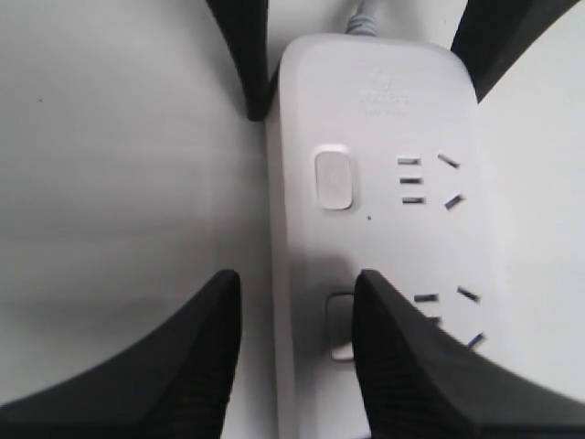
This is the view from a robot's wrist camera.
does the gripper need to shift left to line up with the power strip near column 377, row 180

No

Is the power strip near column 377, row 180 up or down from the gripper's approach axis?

Up

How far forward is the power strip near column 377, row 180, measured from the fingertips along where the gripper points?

About 30 mm

